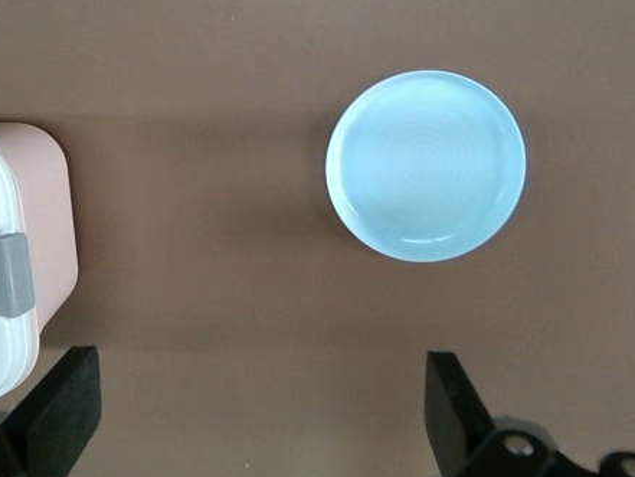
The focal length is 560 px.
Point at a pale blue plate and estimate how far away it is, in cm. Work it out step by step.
Position in the image: (426, 147)
Endpoints: (326, 166), (524, 166)
Span in the image = 524 − 326 = 198 px
Physical span ≈ 18.4 cm
Depth = focal length × physical span ÷ span in the image = 560 × 18.4 ÷ 198 = 52.0 cm
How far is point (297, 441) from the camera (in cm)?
61.7
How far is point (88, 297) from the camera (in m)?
0.60
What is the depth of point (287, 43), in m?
0.52
